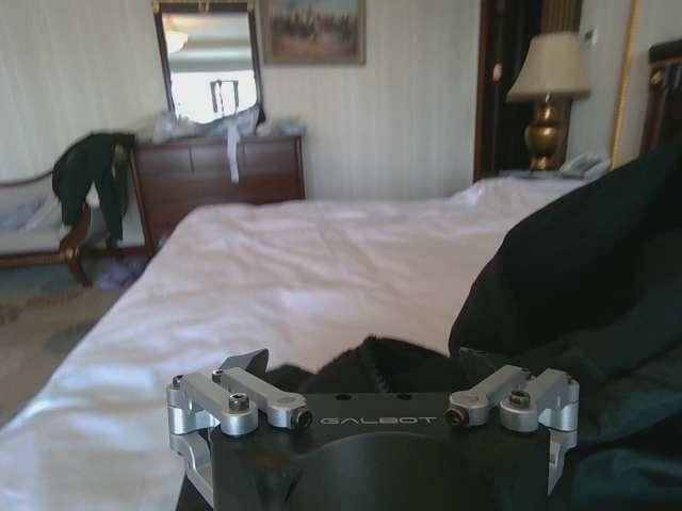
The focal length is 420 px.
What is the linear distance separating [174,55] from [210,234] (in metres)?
2.465

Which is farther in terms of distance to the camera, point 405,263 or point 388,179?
point 388,179

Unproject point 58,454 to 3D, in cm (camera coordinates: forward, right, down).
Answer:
(36.9, -25.3, 17.1)

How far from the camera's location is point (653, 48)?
187.6 centimetres

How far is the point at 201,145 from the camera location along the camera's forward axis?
2.833 metres

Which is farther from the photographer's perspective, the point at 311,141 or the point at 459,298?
the point at 311,141

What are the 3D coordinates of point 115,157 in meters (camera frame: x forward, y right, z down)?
(2.567, -1.404, -0.643)

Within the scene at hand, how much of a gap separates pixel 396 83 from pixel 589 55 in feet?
4.832

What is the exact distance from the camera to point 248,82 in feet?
10.421

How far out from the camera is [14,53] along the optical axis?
2880mm

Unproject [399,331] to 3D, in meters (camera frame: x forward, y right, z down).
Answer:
(0.595, 0.078, 0.099)

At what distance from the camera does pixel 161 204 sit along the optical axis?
2912mm

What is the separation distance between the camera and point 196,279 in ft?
2.679

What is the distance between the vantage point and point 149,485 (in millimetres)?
336

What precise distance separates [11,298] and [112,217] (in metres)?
0.790

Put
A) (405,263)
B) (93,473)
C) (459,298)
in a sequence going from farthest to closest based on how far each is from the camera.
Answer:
1. (405,263)
2. (459,298)
3. (93,473)

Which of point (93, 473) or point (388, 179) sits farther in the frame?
point (388, 179)

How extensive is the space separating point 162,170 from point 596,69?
2.709m

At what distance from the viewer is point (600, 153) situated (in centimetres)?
224.2

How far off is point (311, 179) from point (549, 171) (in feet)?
6.090

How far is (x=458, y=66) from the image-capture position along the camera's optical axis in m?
3.461

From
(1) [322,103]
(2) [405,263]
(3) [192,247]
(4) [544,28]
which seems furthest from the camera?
(1) [322,103]

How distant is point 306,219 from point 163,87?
95.65 inches
